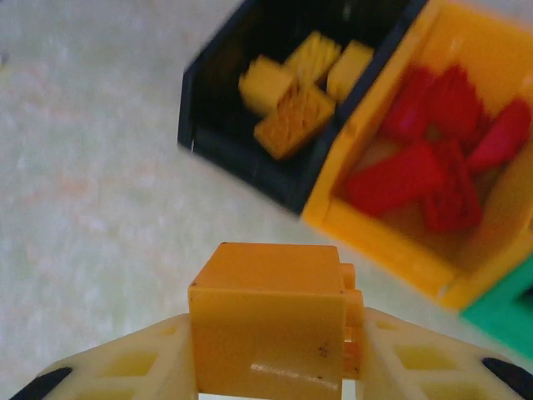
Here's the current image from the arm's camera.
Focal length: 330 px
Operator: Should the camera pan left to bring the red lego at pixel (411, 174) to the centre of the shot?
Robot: no
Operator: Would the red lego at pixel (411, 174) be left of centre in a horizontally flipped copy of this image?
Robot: yes
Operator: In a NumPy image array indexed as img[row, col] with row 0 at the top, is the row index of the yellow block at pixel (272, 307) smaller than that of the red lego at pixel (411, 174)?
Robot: no
